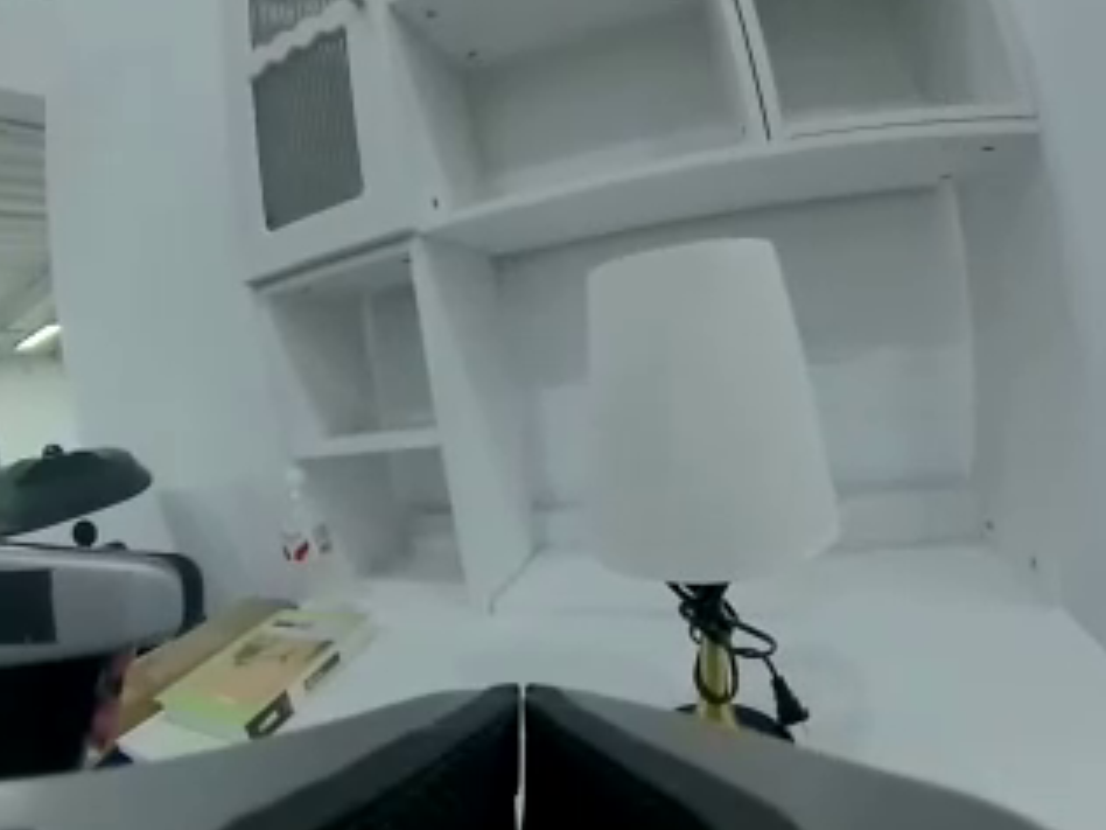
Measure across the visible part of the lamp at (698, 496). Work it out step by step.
Actual size ≈ 13.6 cm
Edges: (590, 518), (827, 470)
Size in pixels = √((827 - 590)² + (518 - 470)²) = 242 px
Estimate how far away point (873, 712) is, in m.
0.385
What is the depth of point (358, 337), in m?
0.931
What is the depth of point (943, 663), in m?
0.414
